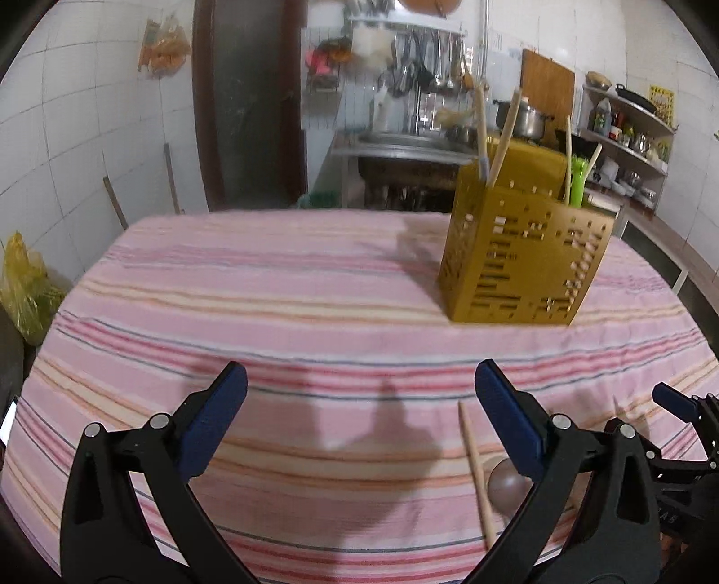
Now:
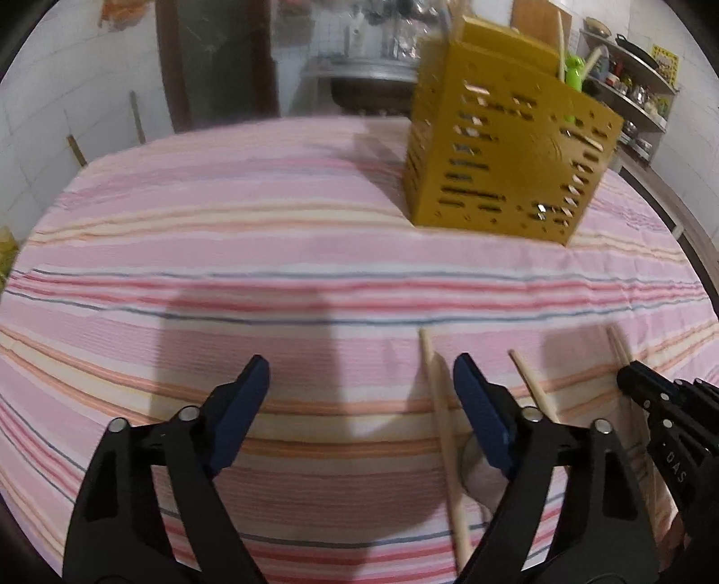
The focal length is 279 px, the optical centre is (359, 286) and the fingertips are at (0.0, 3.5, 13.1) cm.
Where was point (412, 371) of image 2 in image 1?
[452, 429]
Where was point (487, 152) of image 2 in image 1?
[508, 267]
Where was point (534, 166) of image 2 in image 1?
[543, 272]
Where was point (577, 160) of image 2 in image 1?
[577, 261]
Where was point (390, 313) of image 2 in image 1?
[438, 391]
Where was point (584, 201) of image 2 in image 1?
[582, 290]
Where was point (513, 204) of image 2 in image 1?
[526, 301]
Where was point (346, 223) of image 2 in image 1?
[401, 322]
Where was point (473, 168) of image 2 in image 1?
[497, 279]
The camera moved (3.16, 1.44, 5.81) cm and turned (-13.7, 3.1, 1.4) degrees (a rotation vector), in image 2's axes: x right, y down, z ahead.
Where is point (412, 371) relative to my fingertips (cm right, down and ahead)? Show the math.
Same point in image 1: (452, 429)
Lens distortion: too large to triangulate
Estimated depth ≈ 12.4 cm
Right of the camera ≈ 2.5 cm
Down from the camera ≈ 3.9 cm
Offset = (right, down, depth) − fingertips = (2.5, 3.9, 12.4) − (0.0, 3.5, 13.1) = (2.5, 0.4, -0.7) cm
Would closing now pinch that exact spot? maybe
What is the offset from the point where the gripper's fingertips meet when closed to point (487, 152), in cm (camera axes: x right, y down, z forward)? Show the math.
Same point in image 1: (508, 267)
Lens distortion: too large to triangulate
Estimated depth ≈ 14.4 cm
Right of the camera ≈ 7.9 cm
Down from the camera ≈ -8.2 cm
Offset = (right, down, depth) − fingertips = (7.9, -8.2, 14.4) − (0.0, 3.5, 13.1) = (7.9, -11.7, 1.3) cm
Would closing now pinch that exact spot? no
